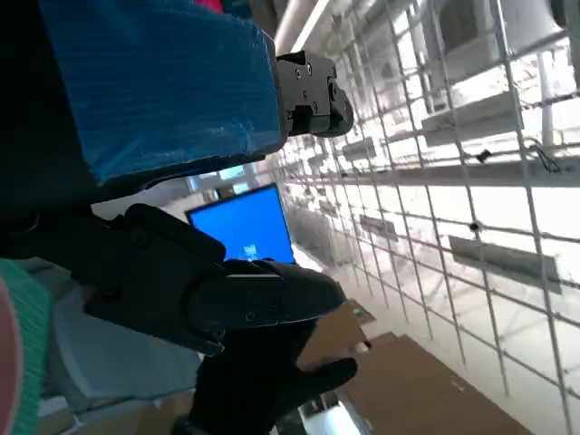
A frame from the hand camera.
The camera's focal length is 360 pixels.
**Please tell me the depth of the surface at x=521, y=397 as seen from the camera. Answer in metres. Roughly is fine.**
3.04

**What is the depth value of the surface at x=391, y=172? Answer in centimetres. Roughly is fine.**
437

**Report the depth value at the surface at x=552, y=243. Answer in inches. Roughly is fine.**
106

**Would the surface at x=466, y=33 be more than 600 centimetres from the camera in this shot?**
nope

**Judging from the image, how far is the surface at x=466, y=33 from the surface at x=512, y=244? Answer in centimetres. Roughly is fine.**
179

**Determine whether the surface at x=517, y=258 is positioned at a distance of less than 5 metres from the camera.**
yep

